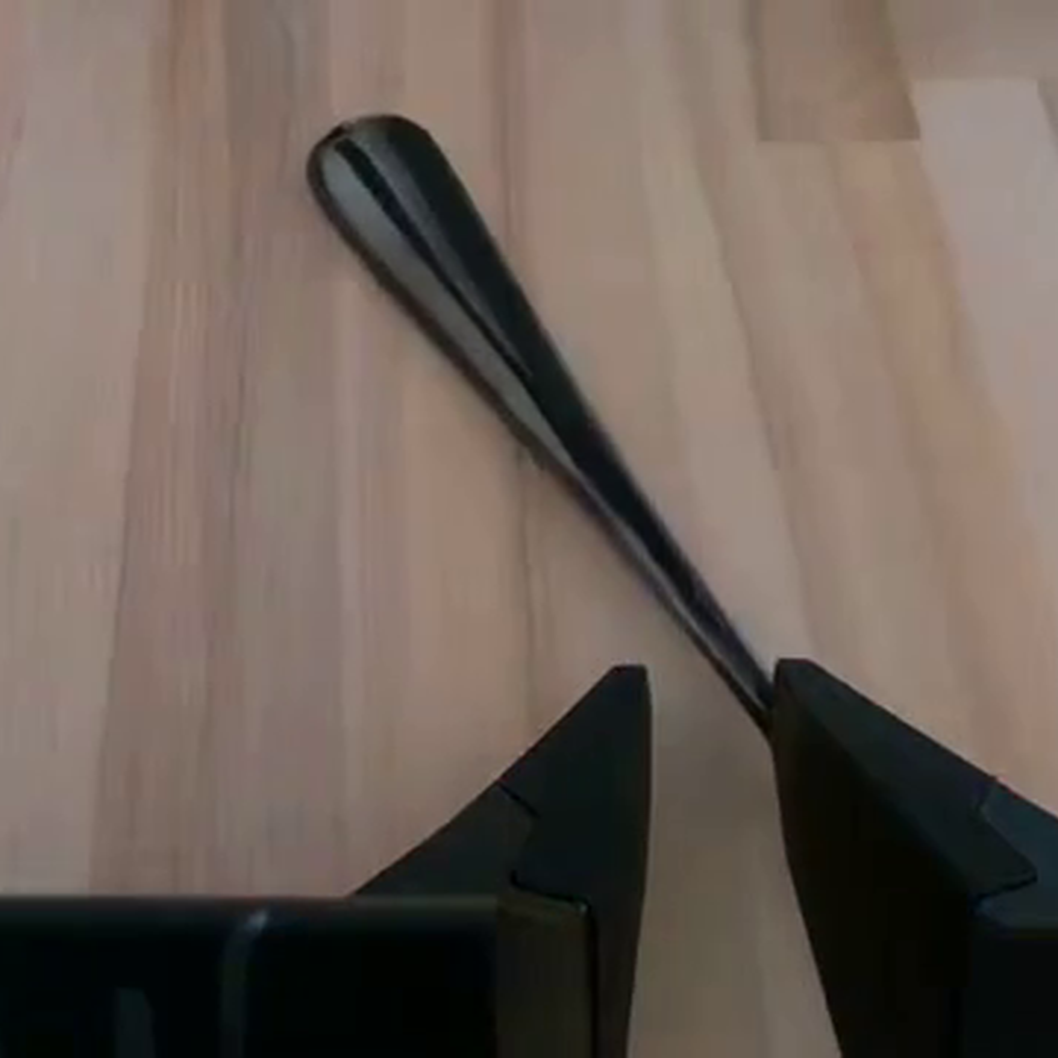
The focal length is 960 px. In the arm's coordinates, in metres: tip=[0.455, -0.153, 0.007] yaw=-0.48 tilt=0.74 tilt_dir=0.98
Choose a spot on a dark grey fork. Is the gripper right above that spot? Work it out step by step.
Dark grey fork: pixel (521, 339)
Going straight down, the gripper lands at: (706, 712)
Gap right in the picture ≈ -0.025 m
Gap up in the picture ≈ 0.049 m
Picture right, in the arm's axes = (cos(yaw), sin(yaw)) = (cos(-0.48), sin(-0.48)) = (0.887, -0.462)
Picture up, in the arm's axes = (-sin(yaw), cos(yaw)) = (0.462, 0.887)
Move = gap right · picture right + gap up · picture up = -0.025 · (0.887, -0.462) + 0.049 · (0.462, 0.887) = (0.000, 0.055) m
New position = tip + move = (0.455, -0.153) + (0.000, 0.055) = (0.455, -0.098) m
Distance to move = √(0.000² + 0.055²) = 0.055 m
Lined up (within 0.02 m)? 0.055 ≥ 0.02, so no
